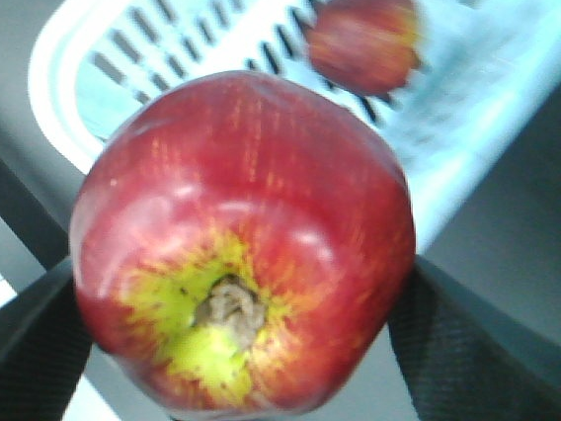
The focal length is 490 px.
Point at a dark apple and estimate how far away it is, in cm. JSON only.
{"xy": [241, 232], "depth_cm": 8.7}
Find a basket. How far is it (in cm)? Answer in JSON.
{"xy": [158, 18], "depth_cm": 28.2}
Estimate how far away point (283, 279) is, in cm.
8.9
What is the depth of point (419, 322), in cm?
10.3
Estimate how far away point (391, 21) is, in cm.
30.5
